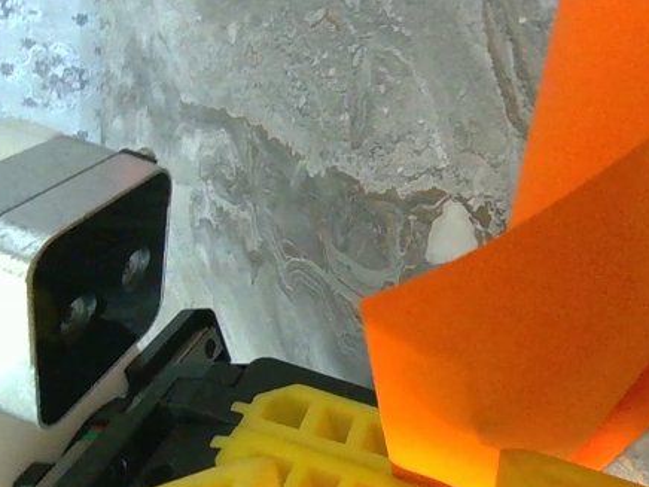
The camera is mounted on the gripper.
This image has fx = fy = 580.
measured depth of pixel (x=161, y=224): 12.9 cm.
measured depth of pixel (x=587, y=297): 9.1 cm.
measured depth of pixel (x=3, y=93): 59.4 cm.
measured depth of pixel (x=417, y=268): 15.9 cm.
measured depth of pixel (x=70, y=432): 14.4 cm.
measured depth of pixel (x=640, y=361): 9.1 cm.
